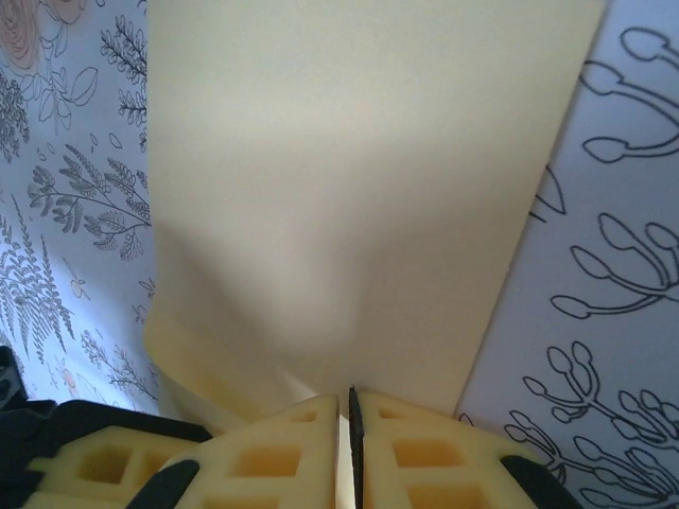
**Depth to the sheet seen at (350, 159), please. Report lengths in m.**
0.078 meters

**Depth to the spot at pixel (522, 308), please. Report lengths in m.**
0.066 meters

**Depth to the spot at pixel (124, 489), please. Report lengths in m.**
0.091 meters

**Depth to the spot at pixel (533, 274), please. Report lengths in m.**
0.064 meters

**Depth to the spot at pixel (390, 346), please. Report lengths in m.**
0.084 meters

